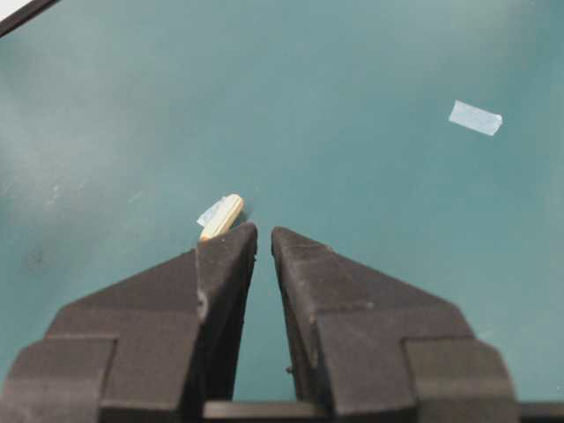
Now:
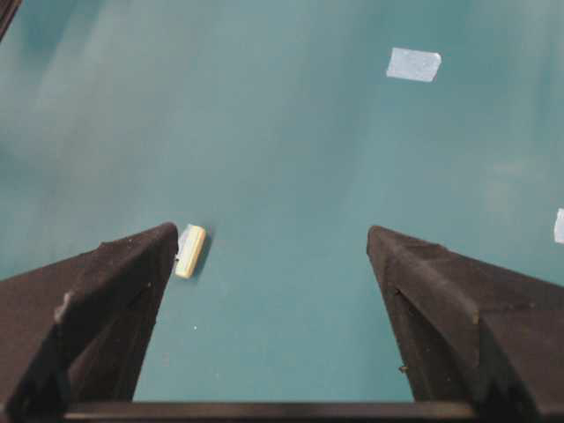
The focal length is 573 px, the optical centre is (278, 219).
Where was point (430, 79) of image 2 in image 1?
[491, 133]
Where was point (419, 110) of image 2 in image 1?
[480, 156]
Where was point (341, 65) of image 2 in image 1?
[404, 101]
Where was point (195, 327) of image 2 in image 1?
hidden
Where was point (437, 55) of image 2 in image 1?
[499, 116]
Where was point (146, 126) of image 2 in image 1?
[197, 99]
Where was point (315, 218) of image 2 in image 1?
[367, 225]
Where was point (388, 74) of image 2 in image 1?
[450, 119]
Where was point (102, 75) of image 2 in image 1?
[162, 47]
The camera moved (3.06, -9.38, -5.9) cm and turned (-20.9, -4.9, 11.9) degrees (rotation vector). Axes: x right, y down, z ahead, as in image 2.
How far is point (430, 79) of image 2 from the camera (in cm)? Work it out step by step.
In image 1: (491, 133)
Lens distortion: small
Without the rotation = (491, 133) rotated by (20.9, 4.9, -11.9) degrees = (536, -172)
Shift in y = -172 − 79 = -251 px
Pixels from centre = -172 − 219 = -391 px
Depth = (focal length × move down − pixels from centre × move ahead) ÷ shift = (573 × (-9.38) − (-391) × (-5.9)) ÷ (-251) = (-5374.74 − 2306.9) ÷ (-251) = -7681.64 ÷ (-251) = 30.6 cm
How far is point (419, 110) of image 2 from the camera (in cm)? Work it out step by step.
In image 1: (480, 156)
Lens distortion: small
Without the rotation = (480, 156) rotated by (20.9, 4.9, -11.9) degrees = (524, -137)
Shift in y = -137 − 110 = -247 px
Pixels from centre = -137 − 219 = -356 px
Depth = (focal length × move down − pixels from centre × move ahead) ÷ shift = (573 × (-9.38) − (-356) × (-5.9)) ÷ (-247) = (-5374.74 − 2100.4) ÷ (-247) = -7475.14 ÷ (-247) = 30.3 cm
